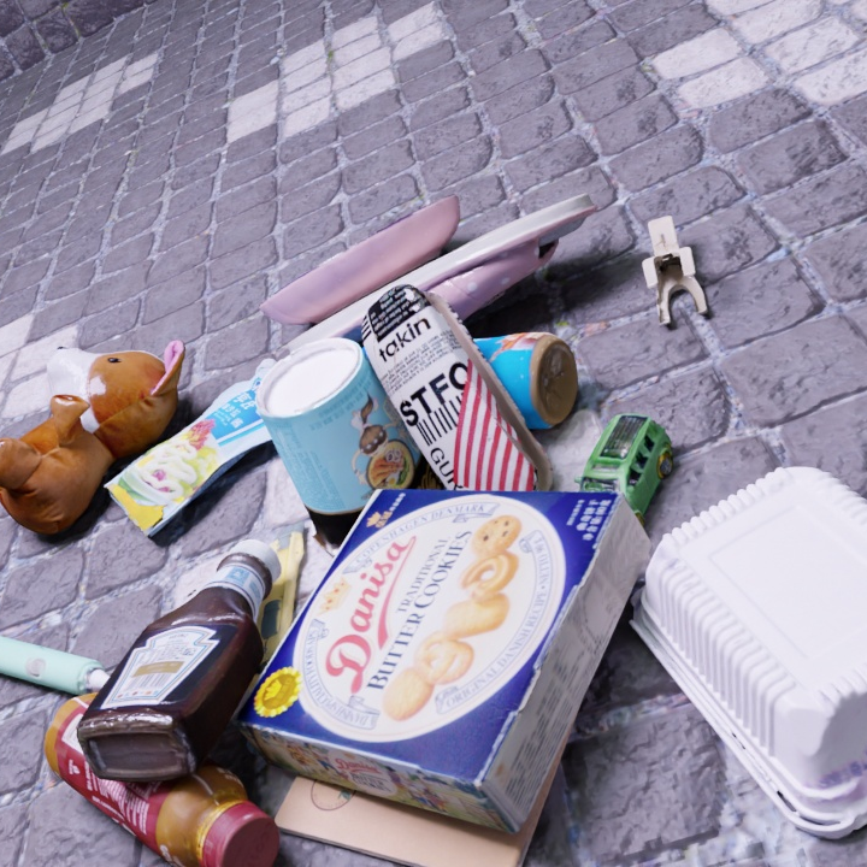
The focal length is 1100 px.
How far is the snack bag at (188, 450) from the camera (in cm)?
90.2
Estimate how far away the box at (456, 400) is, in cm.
70.5
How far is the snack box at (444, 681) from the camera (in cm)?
60.6
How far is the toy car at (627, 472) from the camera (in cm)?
66.6
